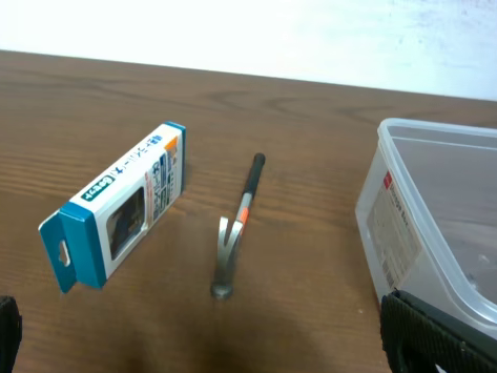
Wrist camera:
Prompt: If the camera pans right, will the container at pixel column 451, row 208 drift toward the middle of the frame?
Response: yes

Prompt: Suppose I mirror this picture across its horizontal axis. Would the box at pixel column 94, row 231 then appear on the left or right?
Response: left

